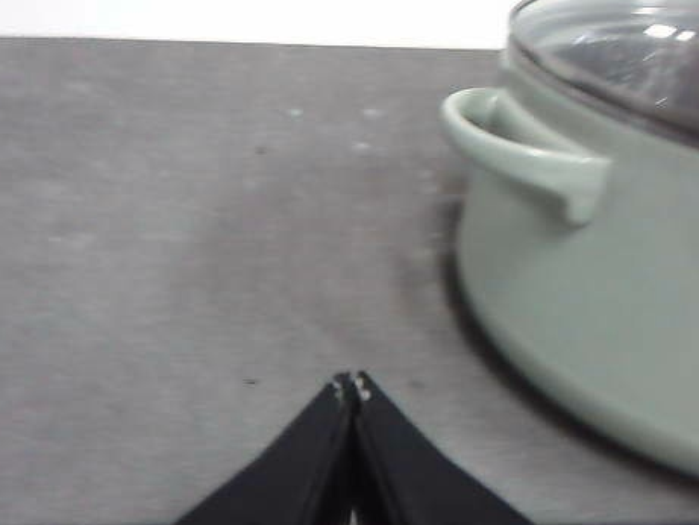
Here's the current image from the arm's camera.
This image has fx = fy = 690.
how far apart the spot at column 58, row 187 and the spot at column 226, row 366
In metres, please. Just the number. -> 0.22
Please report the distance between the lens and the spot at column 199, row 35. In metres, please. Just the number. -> 0.77
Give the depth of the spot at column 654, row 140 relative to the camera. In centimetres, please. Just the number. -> 21
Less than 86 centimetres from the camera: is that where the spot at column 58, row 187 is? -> yes
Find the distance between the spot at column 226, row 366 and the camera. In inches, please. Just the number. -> 12
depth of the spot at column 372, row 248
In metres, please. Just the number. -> 0.41
